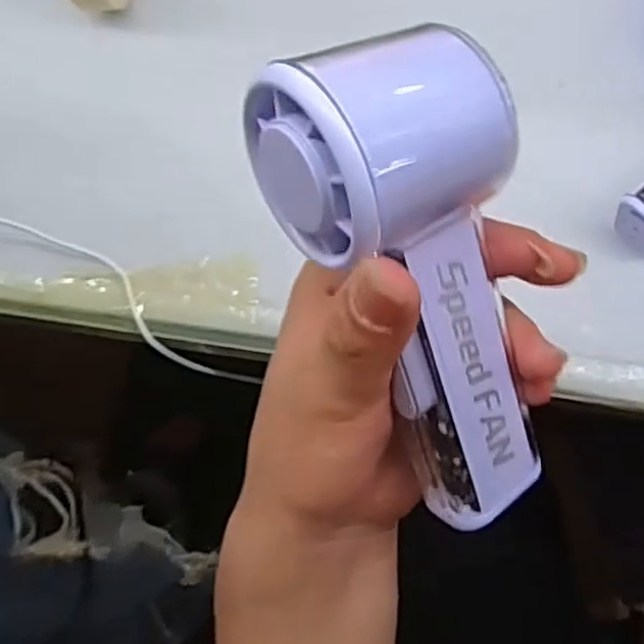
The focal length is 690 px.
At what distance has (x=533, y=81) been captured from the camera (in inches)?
15.81

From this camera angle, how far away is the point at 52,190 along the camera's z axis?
61.1 cm

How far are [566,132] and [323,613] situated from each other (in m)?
0.29

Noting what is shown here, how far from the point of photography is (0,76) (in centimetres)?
58.6

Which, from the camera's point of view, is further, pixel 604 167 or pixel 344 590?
pixel 604 167

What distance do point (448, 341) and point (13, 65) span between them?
0.52 metres

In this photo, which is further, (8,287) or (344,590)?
(8,287)

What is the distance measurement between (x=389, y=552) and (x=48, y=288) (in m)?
0.24

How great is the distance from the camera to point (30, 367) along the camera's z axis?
88.0 centimetres

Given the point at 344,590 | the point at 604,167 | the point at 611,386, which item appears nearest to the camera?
the point at 344,590

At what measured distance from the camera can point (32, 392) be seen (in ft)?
2.89

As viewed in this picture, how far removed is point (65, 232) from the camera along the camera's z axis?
2.034 ft

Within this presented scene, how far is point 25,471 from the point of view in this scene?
0.59 meters

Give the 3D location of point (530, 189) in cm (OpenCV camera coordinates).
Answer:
(12.4, -7.8, 38.1)

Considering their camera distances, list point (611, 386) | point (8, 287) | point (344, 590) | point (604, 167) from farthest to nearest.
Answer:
point (8, 287), point (604, 167), point (611, 386), point (344, 590)

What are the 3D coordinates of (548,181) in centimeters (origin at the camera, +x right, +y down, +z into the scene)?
(13.5, -8.3, 38.1)

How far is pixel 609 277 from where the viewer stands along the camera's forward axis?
0.35 meters

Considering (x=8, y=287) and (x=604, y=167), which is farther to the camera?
(x=8, y=287)

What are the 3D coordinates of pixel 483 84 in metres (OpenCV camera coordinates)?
(0.044, -0.064, 0.174)

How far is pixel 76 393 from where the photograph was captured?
895 mm

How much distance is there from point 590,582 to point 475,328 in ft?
2.31

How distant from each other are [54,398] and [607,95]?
2.340ft
